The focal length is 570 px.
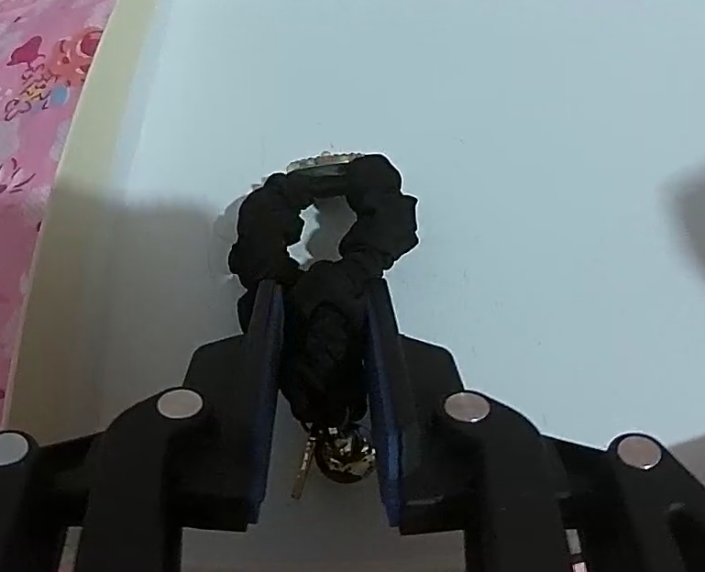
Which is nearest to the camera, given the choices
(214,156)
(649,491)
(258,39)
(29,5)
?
(649,491)

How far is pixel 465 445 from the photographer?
0.08m

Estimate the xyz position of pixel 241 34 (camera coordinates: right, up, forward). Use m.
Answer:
(-0.041, 0.092, 0.191)

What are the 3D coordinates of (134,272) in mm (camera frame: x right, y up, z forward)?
(-60, 2, 149)

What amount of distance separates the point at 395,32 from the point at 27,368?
15.8 cm

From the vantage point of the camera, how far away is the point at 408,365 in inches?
3.77

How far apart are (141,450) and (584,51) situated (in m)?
0.18

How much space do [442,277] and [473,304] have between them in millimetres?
11

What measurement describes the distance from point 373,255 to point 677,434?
8.6cm

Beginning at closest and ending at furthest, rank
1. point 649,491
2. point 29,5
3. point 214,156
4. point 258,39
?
point 649,491 < point 214,156 < point 258,39 < point 29,5

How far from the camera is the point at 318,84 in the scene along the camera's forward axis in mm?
176

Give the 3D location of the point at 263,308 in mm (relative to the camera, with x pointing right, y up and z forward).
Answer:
(-17, -5, 109)

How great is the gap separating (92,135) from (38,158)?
0.05 metres

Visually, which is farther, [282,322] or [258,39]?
[258,39]

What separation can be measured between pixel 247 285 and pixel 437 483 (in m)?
0.07

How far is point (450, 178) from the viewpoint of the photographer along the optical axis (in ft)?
0.51

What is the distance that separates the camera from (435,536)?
0.11 meters

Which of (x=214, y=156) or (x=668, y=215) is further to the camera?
(x=214, y=156)

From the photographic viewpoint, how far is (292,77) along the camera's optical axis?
0.587 feet

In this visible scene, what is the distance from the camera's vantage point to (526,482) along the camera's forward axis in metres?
0.07

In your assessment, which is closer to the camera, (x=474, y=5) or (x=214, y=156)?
(x=214, y=156)

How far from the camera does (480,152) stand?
0.16 meters

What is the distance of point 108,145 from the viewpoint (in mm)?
150
